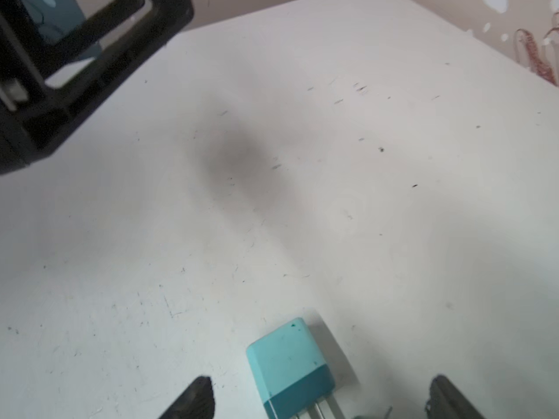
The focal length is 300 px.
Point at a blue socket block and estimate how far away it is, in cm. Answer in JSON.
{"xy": [292, 373], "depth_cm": 17.2}
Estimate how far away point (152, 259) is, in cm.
23.7
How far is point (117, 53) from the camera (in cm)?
10.9
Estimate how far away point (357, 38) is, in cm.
42.6
